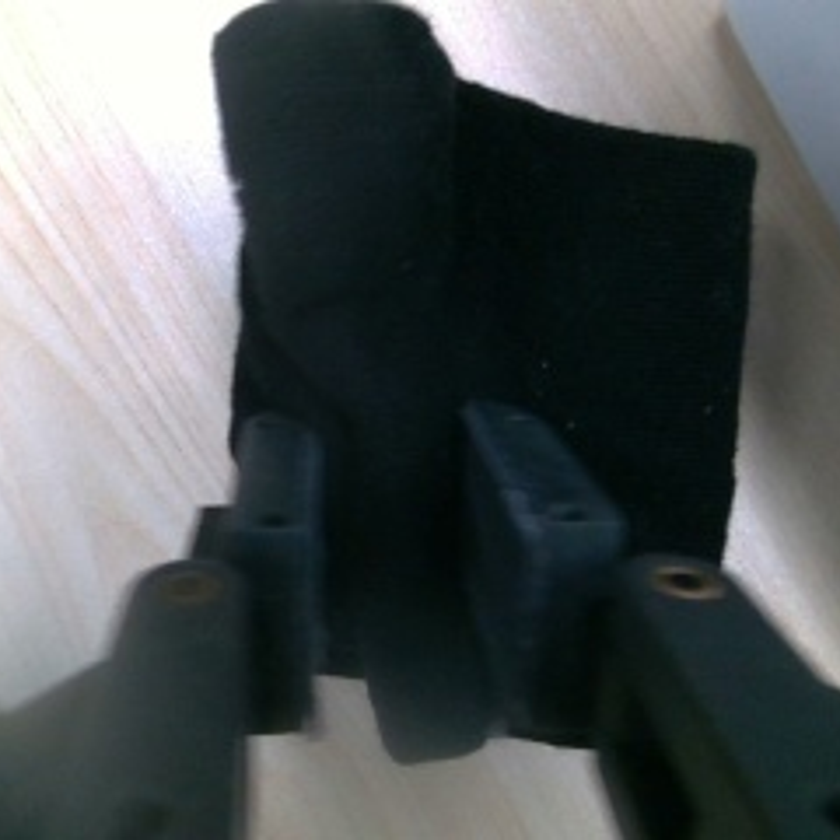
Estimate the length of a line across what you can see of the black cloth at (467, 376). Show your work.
Actual span ≈ 7.1 cm
Edge pixels: (237, 388), (741, 363)
Span in pixels = √((741 - 237)² + (388 - 363)²) = 505 px
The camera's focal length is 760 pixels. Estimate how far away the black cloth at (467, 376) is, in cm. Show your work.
Depth = focal length × actual span / span in pixels = 760 × 7.1 / 505 = 10.7 cm
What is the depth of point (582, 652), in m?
0.075
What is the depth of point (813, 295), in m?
0.130
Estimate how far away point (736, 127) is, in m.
0.132
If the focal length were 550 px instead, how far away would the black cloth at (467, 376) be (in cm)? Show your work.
Depth = focal length × actual span / span in pixels = 550 × 7.1 / 505 = 7.7 cm
